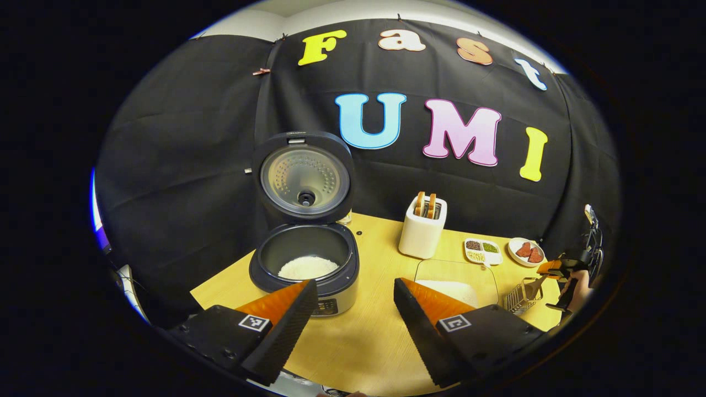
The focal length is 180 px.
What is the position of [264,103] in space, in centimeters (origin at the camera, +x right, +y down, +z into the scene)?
(-53.4, -66.3, 79.3)

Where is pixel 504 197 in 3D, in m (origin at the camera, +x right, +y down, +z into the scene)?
(0.682, -0.024, 0.583)

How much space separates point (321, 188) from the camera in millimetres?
407

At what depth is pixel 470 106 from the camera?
503mm

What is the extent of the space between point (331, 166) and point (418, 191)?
19.86 inches

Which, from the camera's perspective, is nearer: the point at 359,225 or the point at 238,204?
the point at 359,225

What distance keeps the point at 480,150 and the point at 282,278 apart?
82.1 cm

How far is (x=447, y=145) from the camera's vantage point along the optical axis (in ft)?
2.050

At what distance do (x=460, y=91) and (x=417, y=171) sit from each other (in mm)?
463

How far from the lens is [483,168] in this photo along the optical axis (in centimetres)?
58.9

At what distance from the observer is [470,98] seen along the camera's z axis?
48.3cm

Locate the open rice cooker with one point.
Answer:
(306, 259)

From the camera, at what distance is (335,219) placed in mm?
451

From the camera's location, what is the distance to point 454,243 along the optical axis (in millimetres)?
583

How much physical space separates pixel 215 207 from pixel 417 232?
939 mm

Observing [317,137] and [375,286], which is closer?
[317,137]

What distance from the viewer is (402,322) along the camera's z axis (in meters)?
0.304
